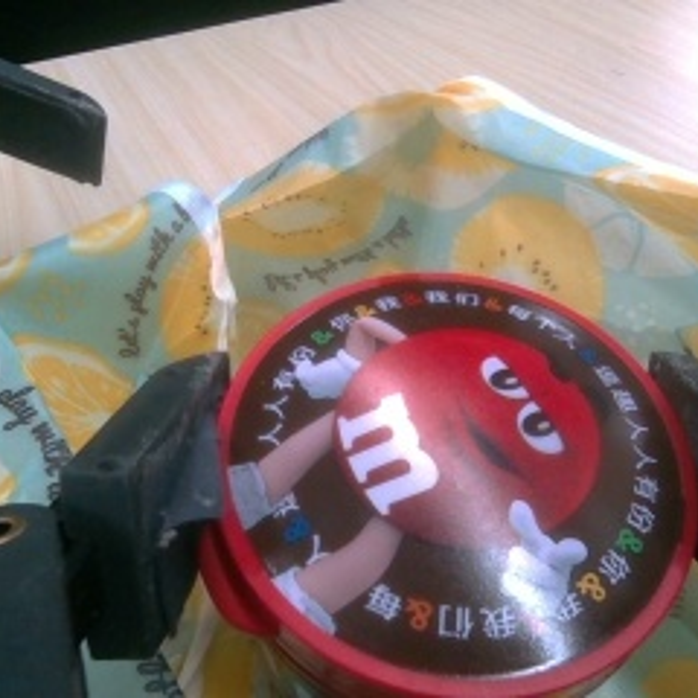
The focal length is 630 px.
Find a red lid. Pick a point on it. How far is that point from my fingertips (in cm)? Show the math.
Where the fingertips would meet: at (429, 397), depth ~ 11.2 cm
Red lid: at (452, 545), depth ~ 6.8 cm
Ahead = object depth - fingertip depth = 6.8 - 11.2 = -4.4 cm
Right of the fingertips ~ -0.1 cm
Down from the fingertips ~ 1.3 cm
Total distance = sqrt(ahead**2 + right**2 + down**2) = sqrt((-4.4)**2 + (-0.1)**2 + 1.3**2) = 4.6 cm
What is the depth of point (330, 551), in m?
0.067
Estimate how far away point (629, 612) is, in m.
0.066
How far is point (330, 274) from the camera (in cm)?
19.1
